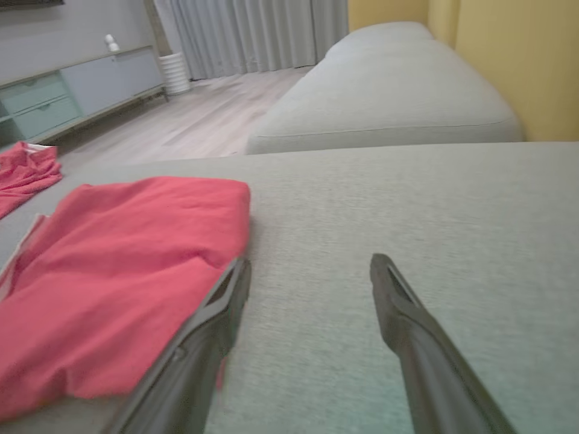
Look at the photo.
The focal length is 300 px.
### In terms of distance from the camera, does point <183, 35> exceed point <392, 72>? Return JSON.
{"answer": true}

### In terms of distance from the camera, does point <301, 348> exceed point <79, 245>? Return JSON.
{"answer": false}

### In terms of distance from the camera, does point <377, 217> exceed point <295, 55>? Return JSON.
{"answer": false}

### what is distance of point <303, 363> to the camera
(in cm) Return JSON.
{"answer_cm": 16.0}

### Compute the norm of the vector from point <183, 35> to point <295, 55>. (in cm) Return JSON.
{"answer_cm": 133.8}

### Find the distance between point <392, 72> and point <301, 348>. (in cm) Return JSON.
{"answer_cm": 82.4}

